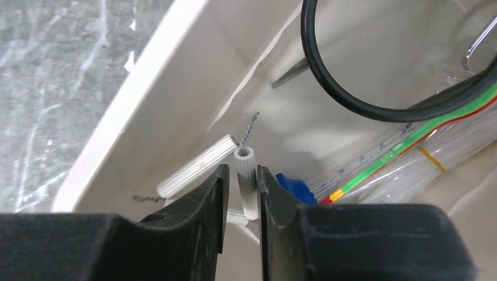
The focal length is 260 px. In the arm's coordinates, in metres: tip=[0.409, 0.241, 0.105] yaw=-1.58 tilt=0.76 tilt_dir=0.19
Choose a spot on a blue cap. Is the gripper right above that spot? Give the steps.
Blue cap: at (294, 185)
Going straight down, the gripper lands at: (243, 171)
Offset right in the image ~ 0.028 m
Offset up in the image ~ -0.028 m
Image right, in the arm's axes = (cos(yaw), sin(yaw)) = (cos(-1.58), sin(-1.58)) = (-0.009, -1.000)
Image up, in the arm's axes = (-sin(yaw), cos(yaw)) = (1.000, -0.009)
Move = offset right * image right + offset up * image up = 0.028 * (-0.009, -1.000) + (-0.028) * (1.000, -0.009) = (-0.028, -0.028) m
New position = tip + move = (0.409, 0.241) + (-0.028, -0.028) = (0.381, 0.213) m
Length of the move = sqrt((-0.028)**2 + (-0.028)**2) = 0.040 m
Lined up (within 0.02 m)? 0.040 >= 0.02, so no
